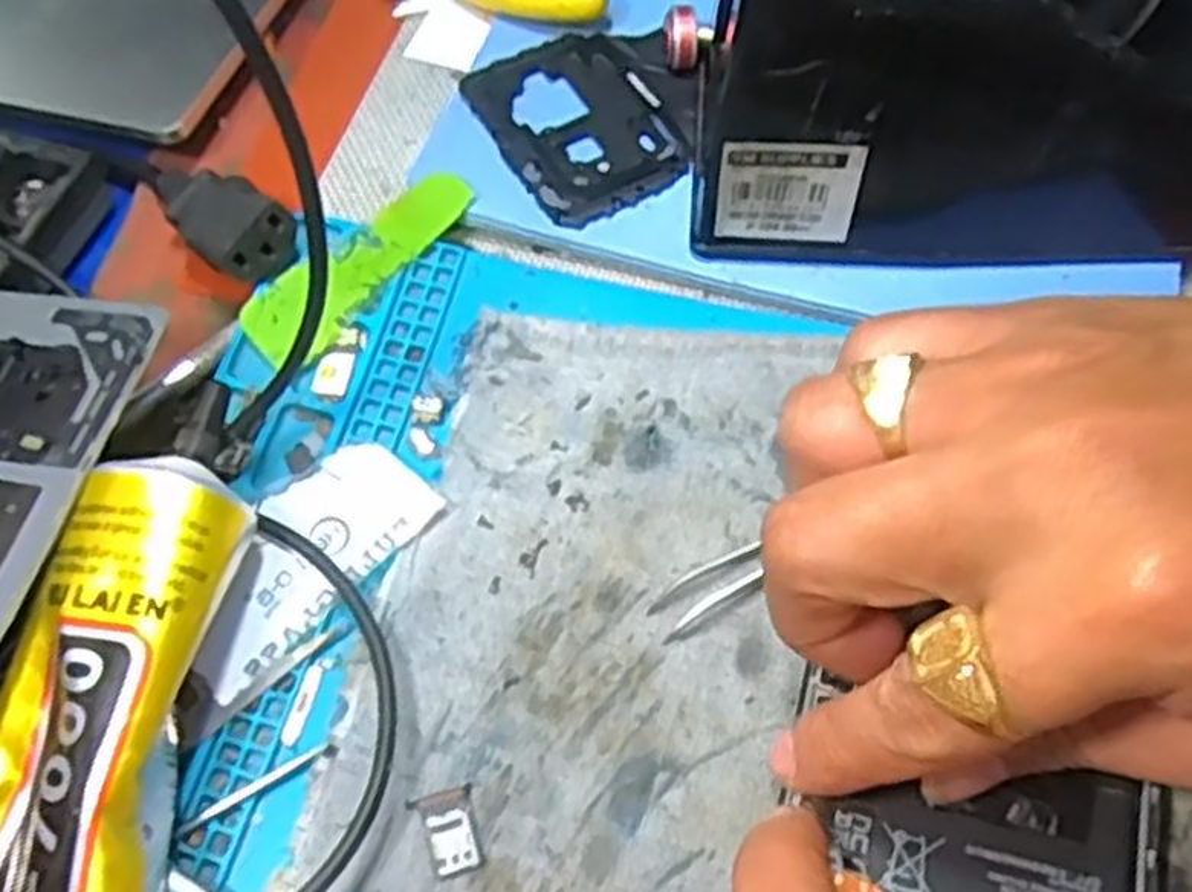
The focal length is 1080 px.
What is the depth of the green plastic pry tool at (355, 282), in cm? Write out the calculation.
Edge pixels: (256, 349), (466, 182)
Actual span parallel to the image plane ≈ 7.3 cm
Apparent span = √((466 - 256)² + (349 - 182)²) = 268 px
Distance from the camera = focal length × actual span / apparent span = 1080 × 7.3 / 268 = 29.4 cm
